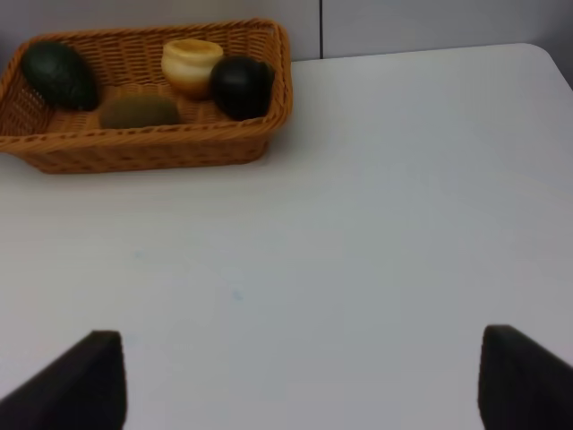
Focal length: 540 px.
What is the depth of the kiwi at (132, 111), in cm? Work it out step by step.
Physical size: about 7.8 cm
Opposite edges: (100, 114), (176, 108)
Size in the image = sqrt((176 - 100)^2 + (114 - 108)^2) = 76 px
Depth = focal length * physical size / size in the image = 540 * 7.8 / 76 = 55.4 cm
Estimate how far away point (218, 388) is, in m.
0.395
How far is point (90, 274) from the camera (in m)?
0.475
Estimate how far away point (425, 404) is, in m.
0.376
